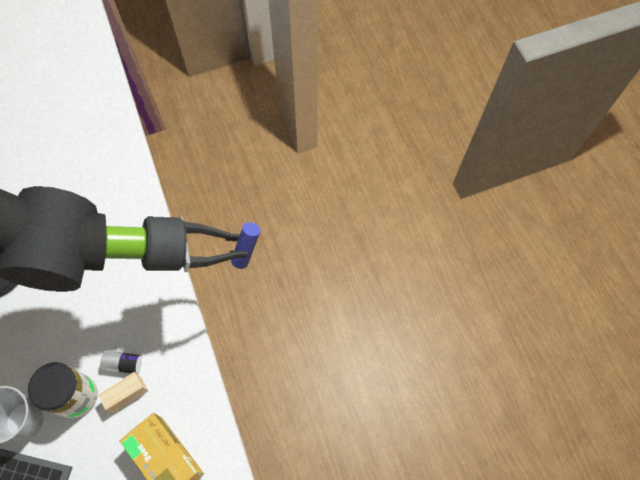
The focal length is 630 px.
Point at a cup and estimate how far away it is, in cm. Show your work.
Pixel: (16, 416)
Endpoints: (22, 393), (22, 439)
Apparent span = 439 - 393 = 46 px
Actual span ≈ 7.7 cm
Distance from the camera = focal length × actual span / apparent span = 630 × 7.7 / 46 = 105.5 cm
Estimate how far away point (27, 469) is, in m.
1.01
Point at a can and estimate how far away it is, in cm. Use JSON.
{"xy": [62, 390], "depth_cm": 96.4}
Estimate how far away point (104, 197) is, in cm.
121.0
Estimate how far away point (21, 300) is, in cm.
113.2
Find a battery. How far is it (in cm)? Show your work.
Pixel: (120, 362)
Endpoints: (101, 359), (141, 364)
Apparent span = √((141 - 101)² + (364 - 359)²) = 40 px
Actual span ≈ 6.6 cm
Distance from the camera = focal length × actual span / apparent span = 630 × 6.6 / 40 = 104.0 cm
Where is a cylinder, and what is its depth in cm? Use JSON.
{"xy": [246, 244], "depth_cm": 94.7}
